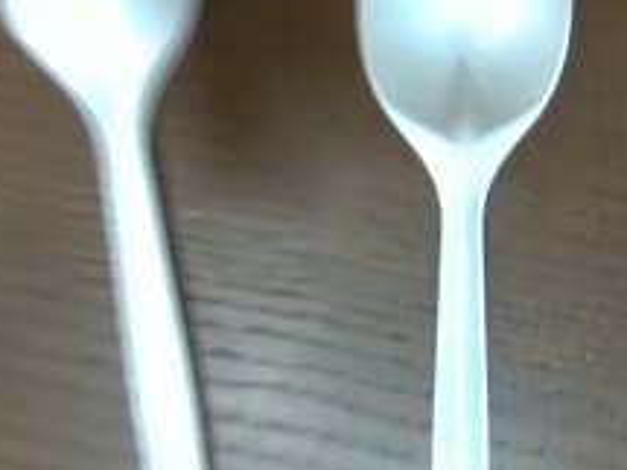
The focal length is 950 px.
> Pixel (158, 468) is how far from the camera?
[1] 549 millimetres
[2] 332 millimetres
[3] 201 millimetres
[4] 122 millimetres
[3]
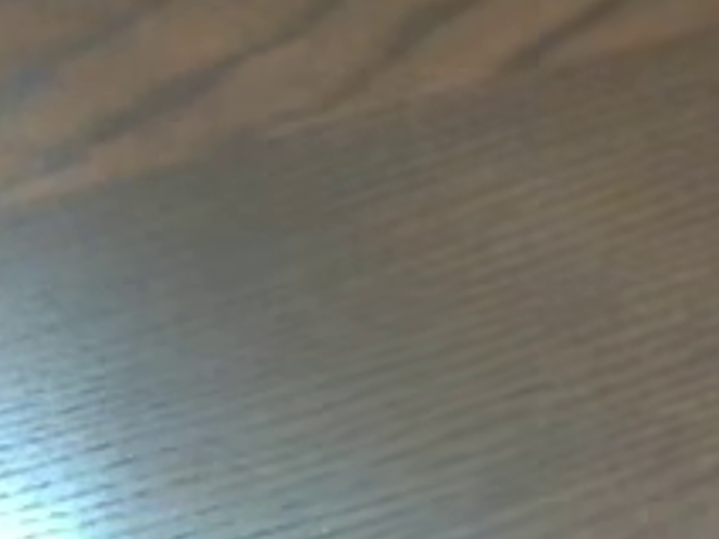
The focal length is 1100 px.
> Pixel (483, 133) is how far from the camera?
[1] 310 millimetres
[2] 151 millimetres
[1]
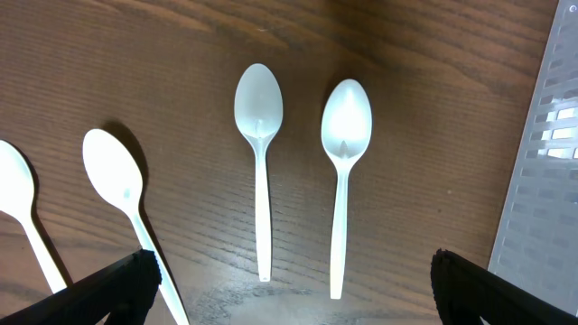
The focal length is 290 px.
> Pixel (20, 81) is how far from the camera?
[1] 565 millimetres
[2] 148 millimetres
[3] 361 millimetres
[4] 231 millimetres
[4]
